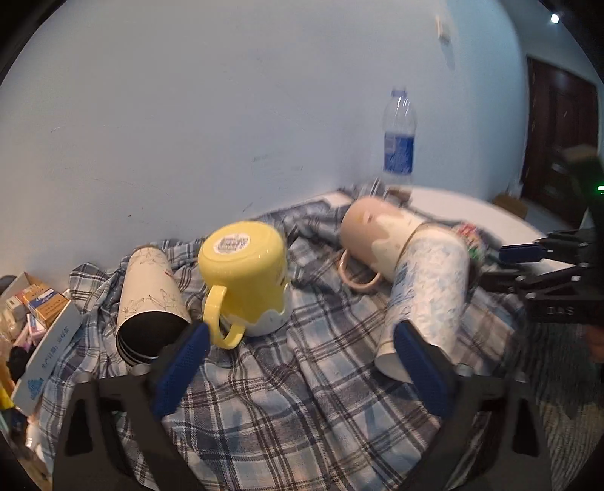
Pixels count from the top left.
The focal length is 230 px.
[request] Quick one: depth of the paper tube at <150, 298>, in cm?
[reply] 17.0 centimeters.
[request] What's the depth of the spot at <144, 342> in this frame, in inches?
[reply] 7.4 inches.
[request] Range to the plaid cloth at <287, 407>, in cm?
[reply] 14.9 centimeters.
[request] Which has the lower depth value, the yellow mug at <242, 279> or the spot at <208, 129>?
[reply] The yellow mug at <242, 279>.
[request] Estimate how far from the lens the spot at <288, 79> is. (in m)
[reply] 0.331 meters.
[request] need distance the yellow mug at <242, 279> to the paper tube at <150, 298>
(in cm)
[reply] 8.7 centimeters.
